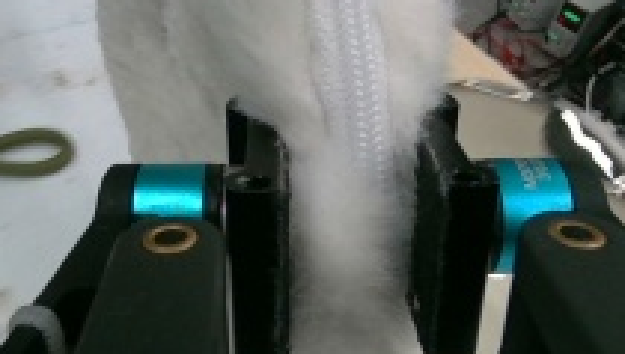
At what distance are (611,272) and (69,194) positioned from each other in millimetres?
290

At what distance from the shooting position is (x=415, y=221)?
0.106m

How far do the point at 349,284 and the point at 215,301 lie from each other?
45 mm

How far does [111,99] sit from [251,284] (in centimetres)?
30.4

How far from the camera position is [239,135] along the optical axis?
0.107m

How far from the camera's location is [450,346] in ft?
0.326

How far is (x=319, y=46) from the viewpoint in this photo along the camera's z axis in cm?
9.8

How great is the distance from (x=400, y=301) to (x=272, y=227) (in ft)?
0.114

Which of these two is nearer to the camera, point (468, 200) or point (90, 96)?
point (468, 200)

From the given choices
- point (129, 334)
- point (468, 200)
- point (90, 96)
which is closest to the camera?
point (129, 334)

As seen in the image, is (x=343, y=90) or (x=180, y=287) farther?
(x=343, y=90)

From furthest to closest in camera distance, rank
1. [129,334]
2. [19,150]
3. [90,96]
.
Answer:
[90,96] → [19,150] → [129,334]

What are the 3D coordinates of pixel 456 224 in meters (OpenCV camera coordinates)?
(0.020, 0.007, 0.091)

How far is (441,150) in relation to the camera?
9.7 centimetres

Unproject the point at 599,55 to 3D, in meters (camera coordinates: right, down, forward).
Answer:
(0.634, -0.270, 1.454)

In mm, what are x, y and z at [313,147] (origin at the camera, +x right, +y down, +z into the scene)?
(0, -5, 102)

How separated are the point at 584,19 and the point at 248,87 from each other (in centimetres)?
161.6

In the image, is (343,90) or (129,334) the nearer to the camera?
(129,334)

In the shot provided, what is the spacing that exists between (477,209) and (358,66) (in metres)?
0.028

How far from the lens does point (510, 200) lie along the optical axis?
92mm

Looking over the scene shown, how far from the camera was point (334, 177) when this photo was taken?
103 millimetres

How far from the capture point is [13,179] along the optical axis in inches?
12.47

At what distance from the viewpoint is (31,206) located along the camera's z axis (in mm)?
308
